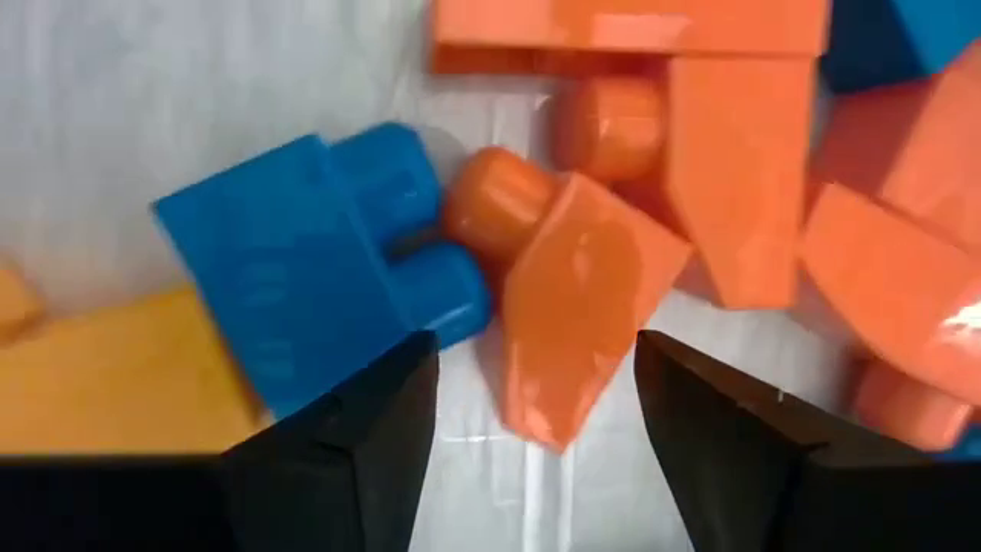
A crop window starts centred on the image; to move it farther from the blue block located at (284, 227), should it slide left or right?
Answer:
right
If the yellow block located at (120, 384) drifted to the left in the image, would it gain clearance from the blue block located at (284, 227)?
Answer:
yes
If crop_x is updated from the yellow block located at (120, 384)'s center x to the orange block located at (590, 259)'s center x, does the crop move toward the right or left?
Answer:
right
